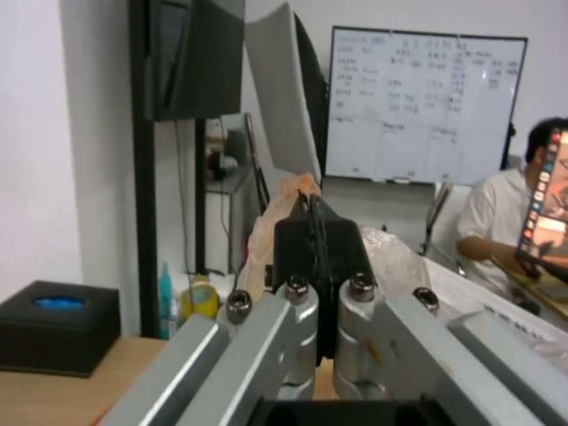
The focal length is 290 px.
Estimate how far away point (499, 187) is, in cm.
148.7
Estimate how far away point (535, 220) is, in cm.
98.0
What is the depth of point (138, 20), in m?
0.647
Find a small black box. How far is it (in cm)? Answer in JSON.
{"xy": [44, 339], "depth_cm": 57.1}
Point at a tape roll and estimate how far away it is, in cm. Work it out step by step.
Position in the image: (206, 299)
Edges: (181, 301), (218, 301)
Span in pixels = 218 - 181 = 37 px
Physical span: about 12.4 cm
Distance = focal length * physical span / span in pixels = 290 * 12.4 / 37 = 97.2 cm
